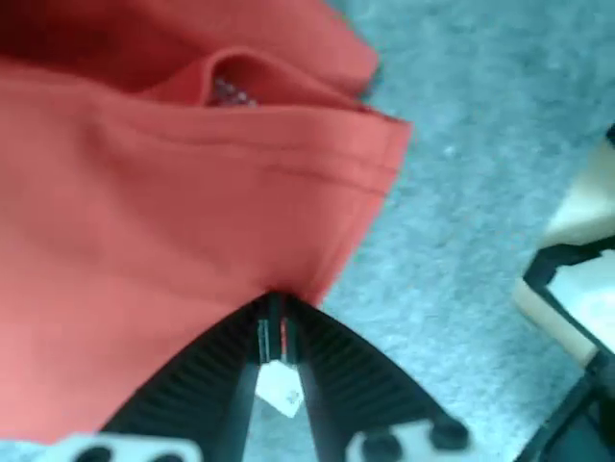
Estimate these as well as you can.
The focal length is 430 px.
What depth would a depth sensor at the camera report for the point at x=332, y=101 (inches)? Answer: 4.4 inches
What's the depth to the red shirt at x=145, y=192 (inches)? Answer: 4.8 inches
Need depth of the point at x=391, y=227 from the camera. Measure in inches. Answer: 5.6 inches
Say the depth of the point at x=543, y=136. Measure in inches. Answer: 5.0 inches
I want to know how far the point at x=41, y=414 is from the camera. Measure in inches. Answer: 6.5 inches
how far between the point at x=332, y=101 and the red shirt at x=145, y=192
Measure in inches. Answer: 2.3 inches
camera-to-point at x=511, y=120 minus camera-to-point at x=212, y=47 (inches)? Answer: 0.9 inches
